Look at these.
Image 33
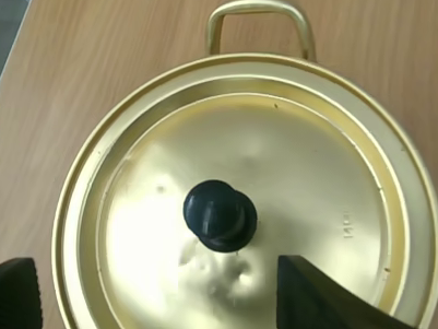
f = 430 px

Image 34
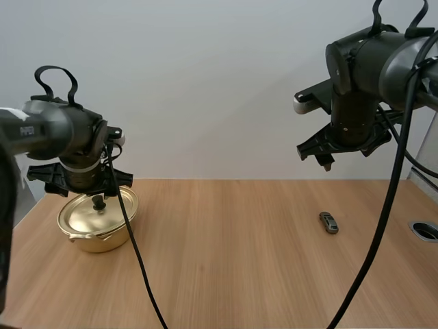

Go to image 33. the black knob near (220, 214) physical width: 3 cm.
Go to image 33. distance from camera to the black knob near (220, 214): 16 cm.
